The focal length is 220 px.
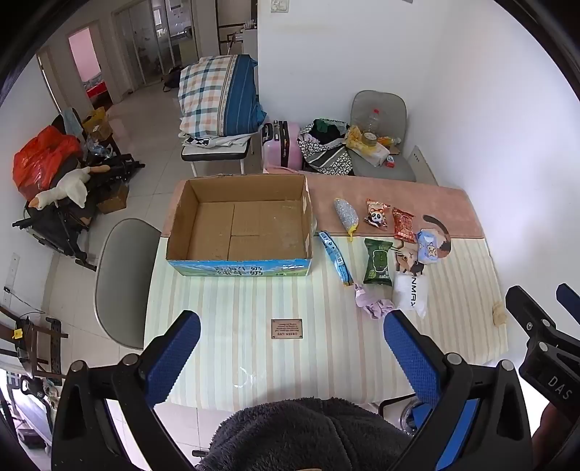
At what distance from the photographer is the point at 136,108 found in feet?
7.645

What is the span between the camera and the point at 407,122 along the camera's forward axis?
118.2 cm

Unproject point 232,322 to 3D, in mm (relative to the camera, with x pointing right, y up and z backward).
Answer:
(-141, -185, -504)

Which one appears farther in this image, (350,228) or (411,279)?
(350,228)

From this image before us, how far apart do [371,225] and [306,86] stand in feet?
3.217

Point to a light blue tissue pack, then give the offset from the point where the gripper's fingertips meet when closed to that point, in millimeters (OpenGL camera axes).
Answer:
[429,248], offset (427, 26, -462)

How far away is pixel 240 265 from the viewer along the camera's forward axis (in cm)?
47.1

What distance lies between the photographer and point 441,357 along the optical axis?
68 mm

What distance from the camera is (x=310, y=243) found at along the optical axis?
49.8 centimetres

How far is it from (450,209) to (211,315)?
0.911 metres

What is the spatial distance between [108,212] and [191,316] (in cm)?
208.2

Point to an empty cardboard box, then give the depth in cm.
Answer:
(239, 224), 61.9 cm

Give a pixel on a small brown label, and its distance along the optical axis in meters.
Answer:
(286, 328), 0.505 meters

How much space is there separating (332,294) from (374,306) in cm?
11.1

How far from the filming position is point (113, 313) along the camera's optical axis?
409 millimetres

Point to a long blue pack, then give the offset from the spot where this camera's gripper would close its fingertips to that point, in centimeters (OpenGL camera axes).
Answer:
[335,257], offset (11.7, 0.4, -44.4)

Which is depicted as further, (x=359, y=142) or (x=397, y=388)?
(x=359, y=142)

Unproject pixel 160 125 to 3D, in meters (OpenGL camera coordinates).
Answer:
(-1.562, 1.447, -2.046)

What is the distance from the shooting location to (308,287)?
55.4cm

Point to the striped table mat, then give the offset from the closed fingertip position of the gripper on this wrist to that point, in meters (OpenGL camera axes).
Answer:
(254, 311), offset (-0.089, -0.125, -0.389)

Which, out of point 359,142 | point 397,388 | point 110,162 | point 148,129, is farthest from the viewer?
point 148,129

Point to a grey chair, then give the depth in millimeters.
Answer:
(119,286), 449 millimeters

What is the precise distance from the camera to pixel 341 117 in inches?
49.05
